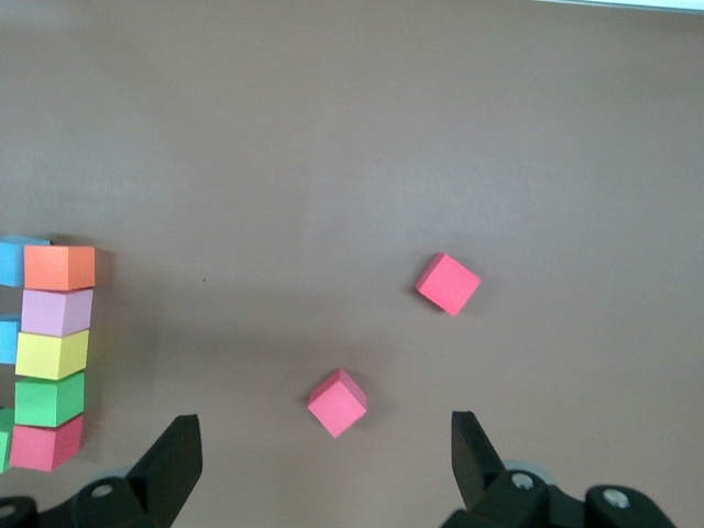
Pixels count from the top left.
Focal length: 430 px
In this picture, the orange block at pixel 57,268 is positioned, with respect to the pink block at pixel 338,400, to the left.
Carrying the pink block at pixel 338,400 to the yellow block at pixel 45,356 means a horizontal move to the left in the frame.
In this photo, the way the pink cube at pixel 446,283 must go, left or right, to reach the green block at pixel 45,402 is left.
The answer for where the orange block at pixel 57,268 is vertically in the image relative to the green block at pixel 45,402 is up.
